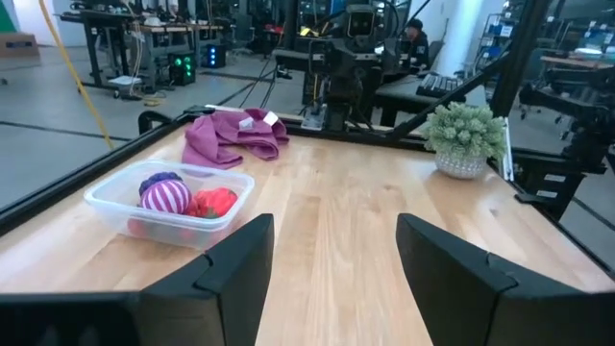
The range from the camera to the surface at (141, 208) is 0.341 m.
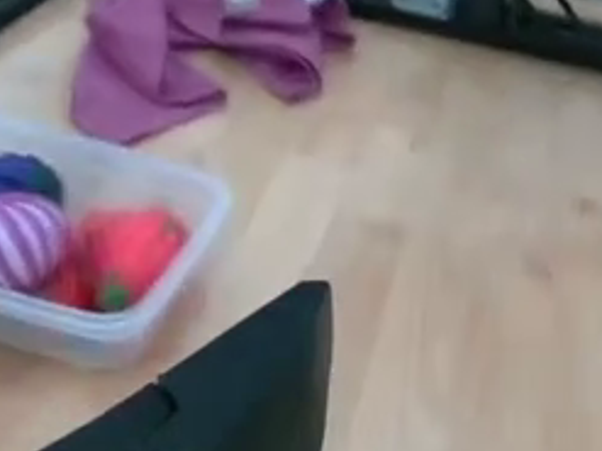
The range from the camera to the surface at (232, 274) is 0.460 m.
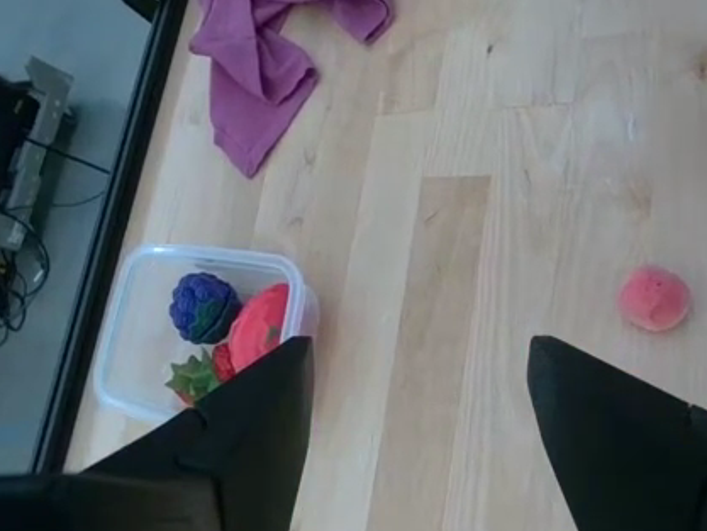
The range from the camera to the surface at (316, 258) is 0.400 m.
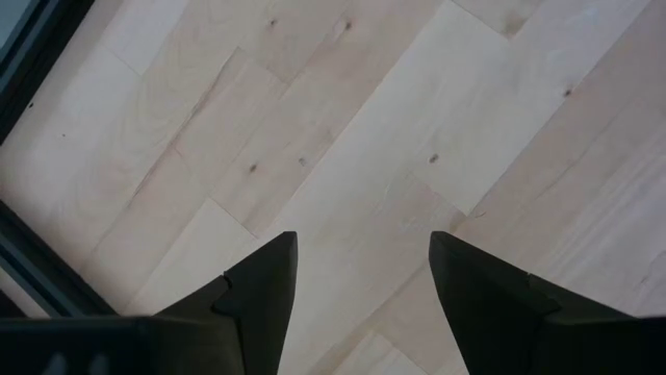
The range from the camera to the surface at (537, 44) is 0.198 m.
